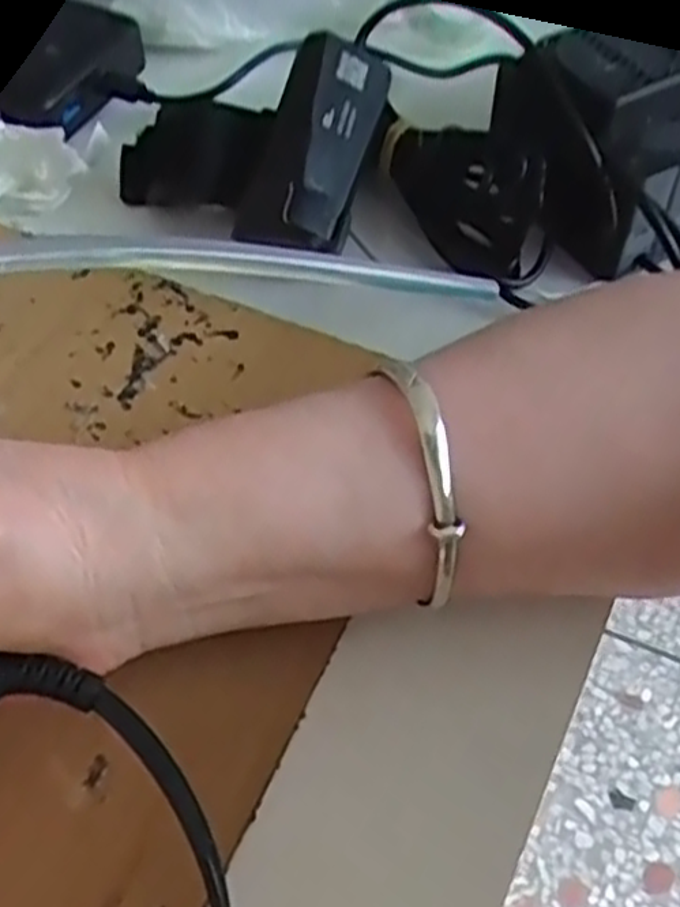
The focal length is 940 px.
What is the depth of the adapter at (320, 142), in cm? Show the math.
Edge pixels: (348, 42), (283, 247)
True size ≈ 7.1 cm
Apparent size = √((348 − 283)² + (247 − 42)²) = 215 px
Depth = focal length × true size / apparent size = 940 × 7.1 / 215 = 31.0 cm
